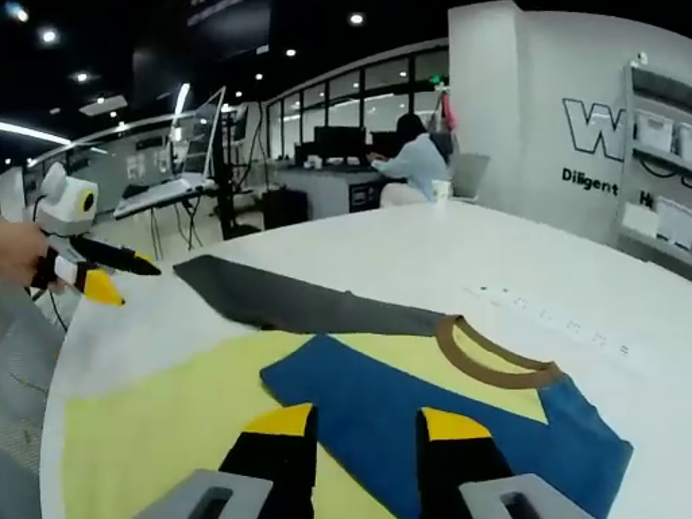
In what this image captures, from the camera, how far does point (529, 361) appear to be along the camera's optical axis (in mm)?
227

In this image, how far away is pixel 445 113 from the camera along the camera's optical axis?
88.11 inches

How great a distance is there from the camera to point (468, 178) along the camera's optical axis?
1988 millimetres

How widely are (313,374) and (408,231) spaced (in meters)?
0.472

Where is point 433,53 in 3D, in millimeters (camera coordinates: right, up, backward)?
(1082, 2725, -2889)

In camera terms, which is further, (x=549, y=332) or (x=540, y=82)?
(x=540, y=82)

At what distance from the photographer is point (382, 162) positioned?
214.8cm

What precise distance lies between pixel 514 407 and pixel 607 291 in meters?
0.375

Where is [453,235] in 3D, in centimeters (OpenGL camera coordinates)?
(24.3, 5.7, -61.3)

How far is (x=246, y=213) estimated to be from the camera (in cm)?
404.4

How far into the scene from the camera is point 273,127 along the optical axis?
21.822 feet

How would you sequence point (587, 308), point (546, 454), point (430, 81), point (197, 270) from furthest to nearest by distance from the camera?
point (430, 81) → point (197, 270) → point (587, 308) → point (546, 454)

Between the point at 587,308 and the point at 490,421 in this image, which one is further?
the point at 587,308

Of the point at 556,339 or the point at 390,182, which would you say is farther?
the point at 390,182

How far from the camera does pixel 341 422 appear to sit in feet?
0.606

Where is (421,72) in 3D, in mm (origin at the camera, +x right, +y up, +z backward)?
(960, 2535, -3137)

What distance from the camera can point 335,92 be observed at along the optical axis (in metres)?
4.588

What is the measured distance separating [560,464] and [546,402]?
0.065 meters

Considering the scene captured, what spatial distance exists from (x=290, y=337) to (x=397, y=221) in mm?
497

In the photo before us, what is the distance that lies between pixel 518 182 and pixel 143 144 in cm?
677.5

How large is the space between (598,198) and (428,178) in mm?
1463

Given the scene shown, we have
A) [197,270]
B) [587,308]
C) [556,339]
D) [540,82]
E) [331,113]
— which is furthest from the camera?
[331,113]

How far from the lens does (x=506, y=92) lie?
182.9 centimetres
